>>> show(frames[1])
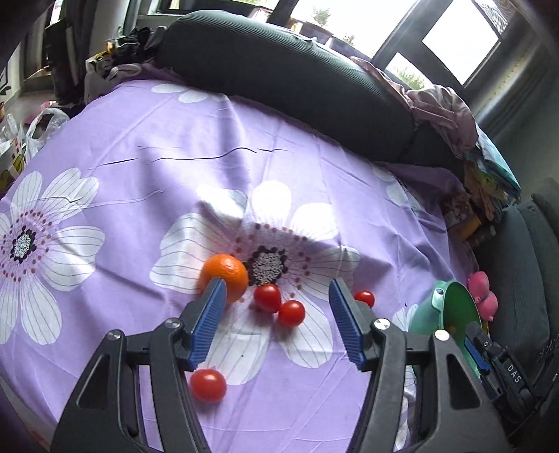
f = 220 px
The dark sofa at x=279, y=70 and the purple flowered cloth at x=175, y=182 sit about 38.7 centimeters from each other.
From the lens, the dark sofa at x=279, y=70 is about 40.6 centimeters away.
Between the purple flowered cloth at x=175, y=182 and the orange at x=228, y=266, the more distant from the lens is the purple flowered cloth.
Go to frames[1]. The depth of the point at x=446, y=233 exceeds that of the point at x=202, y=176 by 19.6 centimeters.
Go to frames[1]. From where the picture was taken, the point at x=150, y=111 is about 29.2 centimeters away.
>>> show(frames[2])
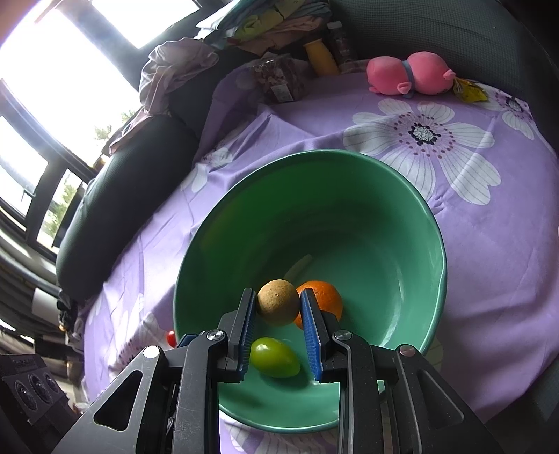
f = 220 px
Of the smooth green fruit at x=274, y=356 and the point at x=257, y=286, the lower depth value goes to the smooth green fruit at x=274, y=356.
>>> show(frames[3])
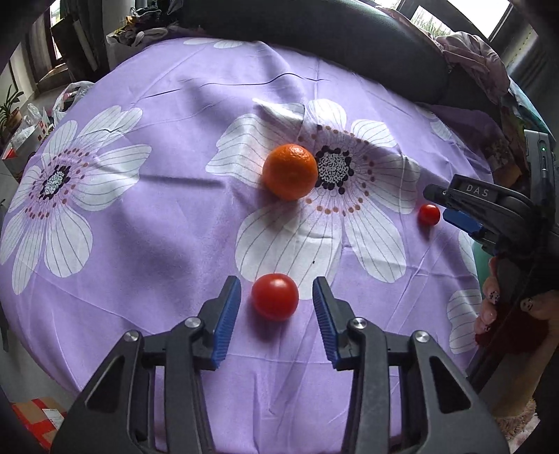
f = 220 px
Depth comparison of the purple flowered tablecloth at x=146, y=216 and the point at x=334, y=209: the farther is the point at x=334, y=209.
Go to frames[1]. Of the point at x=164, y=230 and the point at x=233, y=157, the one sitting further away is the point at x=233, y=157.
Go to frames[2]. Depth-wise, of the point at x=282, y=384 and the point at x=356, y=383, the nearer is the point at x=356, y=383.
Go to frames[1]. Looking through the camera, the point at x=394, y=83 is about 49.5 centimeters away.
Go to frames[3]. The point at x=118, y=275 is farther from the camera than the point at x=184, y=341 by 5.8 centimeters.
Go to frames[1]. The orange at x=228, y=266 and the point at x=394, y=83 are 72.1 centimeters apart.
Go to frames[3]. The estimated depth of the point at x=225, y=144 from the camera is 17.1 centimeters.
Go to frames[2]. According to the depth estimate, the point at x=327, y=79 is 43.1 centimeters from the camera.
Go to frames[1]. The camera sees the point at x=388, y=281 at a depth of 27.3 centimeters.
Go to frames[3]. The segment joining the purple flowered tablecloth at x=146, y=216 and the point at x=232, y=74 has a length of 26.2 centimeters.
